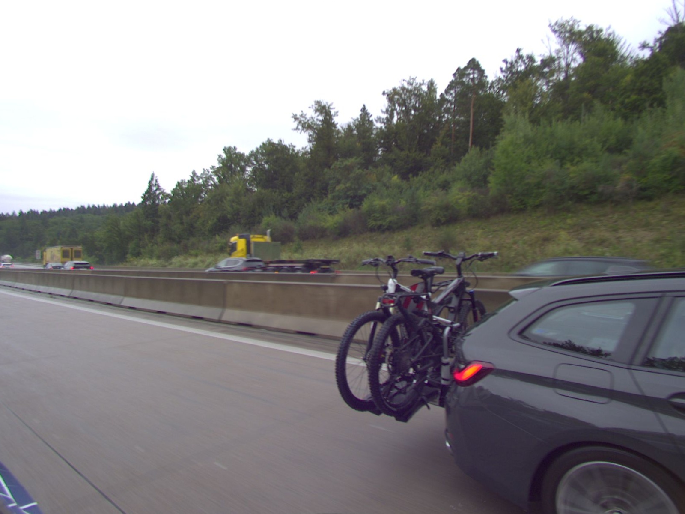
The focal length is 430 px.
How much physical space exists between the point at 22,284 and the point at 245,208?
166 ft

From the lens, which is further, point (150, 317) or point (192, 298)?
point (150, 317)

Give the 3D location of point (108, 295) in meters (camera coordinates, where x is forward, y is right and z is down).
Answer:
(15.26, -8.49, 1.36)

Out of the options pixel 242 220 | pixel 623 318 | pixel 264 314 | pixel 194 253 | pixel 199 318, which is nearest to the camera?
pixel 623 318

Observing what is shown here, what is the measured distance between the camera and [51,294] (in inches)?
803

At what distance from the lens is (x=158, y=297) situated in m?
12.8

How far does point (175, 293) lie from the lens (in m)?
12.1

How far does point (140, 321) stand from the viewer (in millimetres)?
11332

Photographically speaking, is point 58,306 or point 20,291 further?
point 20,291

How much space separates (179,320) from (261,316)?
3250mm

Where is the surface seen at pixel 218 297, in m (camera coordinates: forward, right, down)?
(10.68, -3.14, 1.00)

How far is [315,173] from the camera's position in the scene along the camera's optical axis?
76.4m

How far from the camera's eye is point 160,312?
1235 cm

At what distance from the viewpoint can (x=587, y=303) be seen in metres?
2.19

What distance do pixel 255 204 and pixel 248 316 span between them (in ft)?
223

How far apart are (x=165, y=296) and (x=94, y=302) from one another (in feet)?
18.5

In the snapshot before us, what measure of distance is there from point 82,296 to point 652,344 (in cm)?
1973

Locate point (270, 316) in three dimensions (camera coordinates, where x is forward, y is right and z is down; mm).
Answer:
(9357, -1604, 1261)

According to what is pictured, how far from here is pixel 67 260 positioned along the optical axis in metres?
63.9

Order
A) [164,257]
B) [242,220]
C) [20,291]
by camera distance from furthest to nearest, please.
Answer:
[242,220], [164,257], [20,291]

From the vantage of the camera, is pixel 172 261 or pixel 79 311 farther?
pixel 172 261

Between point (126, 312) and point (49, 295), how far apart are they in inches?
395

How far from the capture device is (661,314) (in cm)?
302
